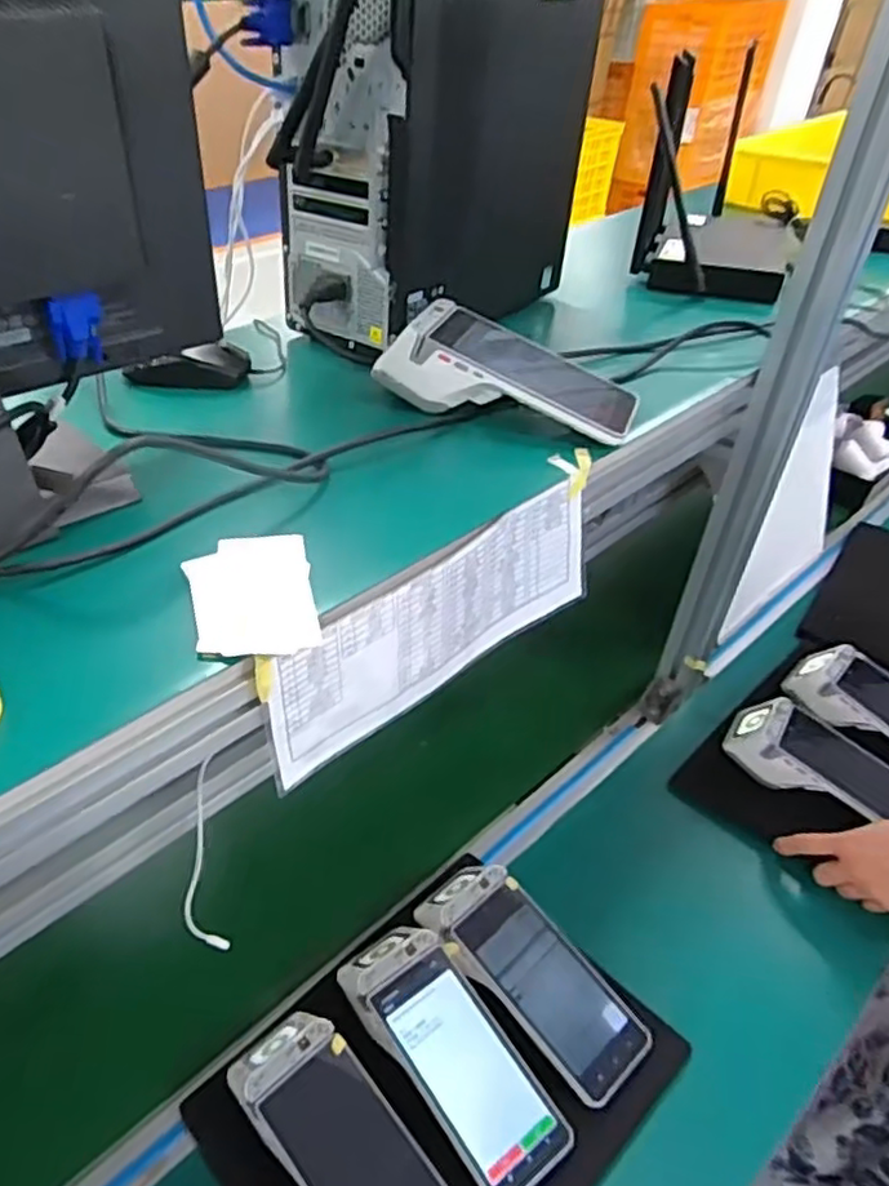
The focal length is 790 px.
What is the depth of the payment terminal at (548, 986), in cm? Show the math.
Edge pixels: (446, 881), (629, 1077)
Real span ≈ 23.1 cm
Span in the image = √((629 - 446)² + (1077 - 881)²) = 268 px
Depth = focal length · real span / span in the image = 790 · 23.1 / 268 = 68.1 cm
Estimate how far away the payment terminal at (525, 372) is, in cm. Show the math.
Edge pixels: (398, 335), (622, 443)
Real span ≈ 20.0 cm
Span in the image = √((622 - 398)² + (443 - 335)²) = 249 px
Depth = focal length · real span / span in the image = 790 · 20.0 / 249 = 63.5 cm
